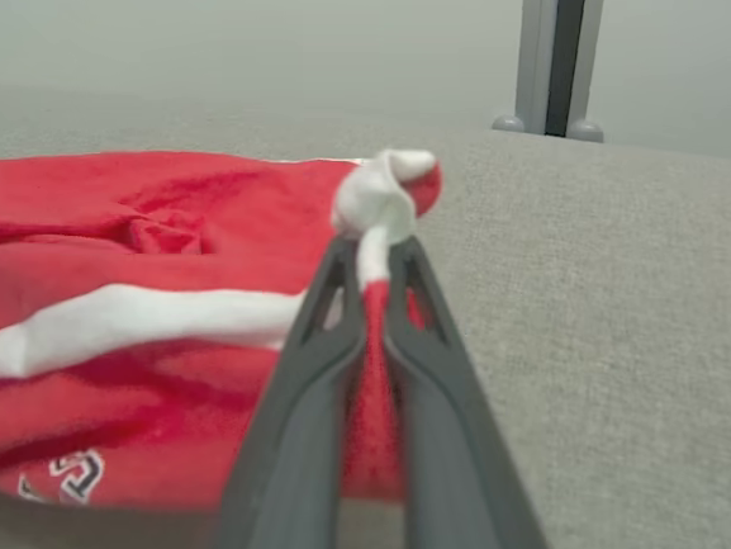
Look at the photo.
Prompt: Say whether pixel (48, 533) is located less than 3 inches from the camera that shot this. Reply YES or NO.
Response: NO

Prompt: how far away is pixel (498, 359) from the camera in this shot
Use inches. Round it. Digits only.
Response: 9

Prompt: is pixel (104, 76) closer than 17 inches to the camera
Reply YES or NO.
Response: NO

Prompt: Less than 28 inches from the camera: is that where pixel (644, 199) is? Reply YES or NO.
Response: YES

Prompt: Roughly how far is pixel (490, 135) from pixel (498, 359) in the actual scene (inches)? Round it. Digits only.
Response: 8

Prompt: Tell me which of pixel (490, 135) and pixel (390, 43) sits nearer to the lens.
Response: pixel (490, 135)

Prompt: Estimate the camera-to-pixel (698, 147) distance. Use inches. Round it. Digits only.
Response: 25

